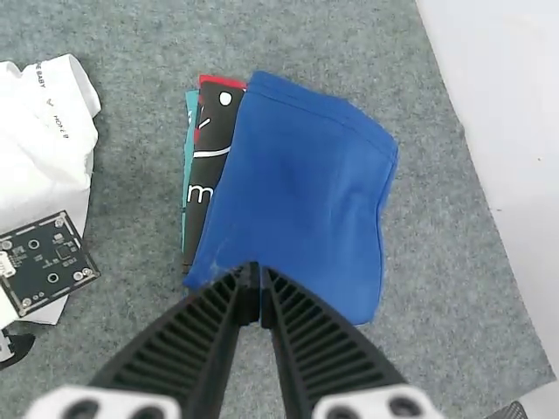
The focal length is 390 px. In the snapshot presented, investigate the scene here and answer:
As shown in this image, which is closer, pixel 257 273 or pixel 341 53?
pixel 257 273

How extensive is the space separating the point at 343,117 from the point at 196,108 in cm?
13.2

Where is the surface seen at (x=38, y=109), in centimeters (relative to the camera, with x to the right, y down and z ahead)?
(-19.2, -7.7, 30.4)

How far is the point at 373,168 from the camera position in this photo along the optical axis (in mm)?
321

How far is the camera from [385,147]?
32.5cm

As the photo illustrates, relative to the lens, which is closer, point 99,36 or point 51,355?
point 51,355

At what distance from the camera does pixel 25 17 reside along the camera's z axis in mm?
327

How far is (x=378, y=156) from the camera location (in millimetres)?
322

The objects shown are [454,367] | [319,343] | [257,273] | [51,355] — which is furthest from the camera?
[454,367]

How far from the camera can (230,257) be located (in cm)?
27.8

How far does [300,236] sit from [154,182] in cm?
13.9

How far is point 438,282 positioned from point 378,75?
0.23 meters

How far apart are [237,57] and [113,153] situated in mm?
151

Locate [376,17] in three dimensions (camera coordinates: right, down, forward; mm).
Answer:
(101, -222, 455)

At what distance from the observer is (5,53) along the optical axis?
1.038ft

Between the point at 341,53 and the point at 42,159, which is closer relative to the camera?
the point at 42,159

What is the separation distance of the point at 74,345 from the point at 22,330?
3.7cm

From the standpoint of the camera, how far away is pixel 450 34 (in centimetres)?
45.1

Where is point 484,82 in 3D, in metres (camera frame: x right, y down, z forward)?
(0.211, -0.138, 0.426)

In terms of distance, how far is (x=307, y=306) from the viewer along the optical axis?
0.11 meters

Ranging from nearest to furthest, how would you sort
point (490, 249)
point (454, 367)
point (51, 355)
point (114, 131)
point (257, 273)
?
1. point (257, 273)
2. point (51, 355)
3. point (114, 131)
4. point (454, 367)
5. point (490, 249)

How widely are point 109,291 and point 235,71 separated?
0.23 m

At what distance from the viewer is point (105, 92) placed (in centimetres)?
33.7
